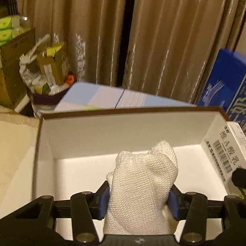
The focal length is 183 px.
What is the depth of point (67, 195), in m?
0.291
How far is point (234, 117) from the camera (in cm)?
36.9
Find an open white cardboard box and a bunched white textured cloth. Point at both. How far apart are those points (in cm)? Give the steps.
Open white cardboard box: at (119, 130), depth ≈ 32.3 cm
Bunched white textured cloth: at (144, 179), depth ≈ 12.6 cm
Offset across the image ≈ 6.0 cm
Depth offset = 32.3 − 12.6 = 19.7 cm
Total distance = √(offset across the image² + depth offset²) = √(6.0² + 19.7²) = 20.6 cm
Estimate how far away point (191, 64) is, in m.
1.284
